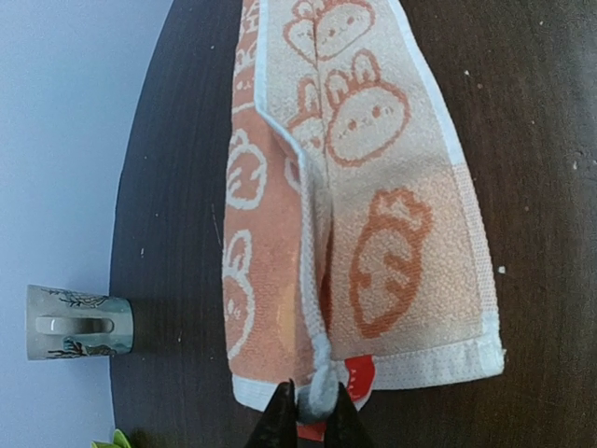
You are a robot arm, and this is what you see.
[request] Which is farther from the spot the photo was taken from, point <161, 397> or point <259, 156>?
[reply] point <161, 397>
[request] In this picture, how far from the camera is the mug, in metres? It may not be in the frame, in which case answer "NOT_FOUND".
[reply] 0.278
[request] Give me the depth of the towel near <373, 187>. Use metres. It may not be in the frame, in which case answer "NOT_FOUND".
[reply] 0.138
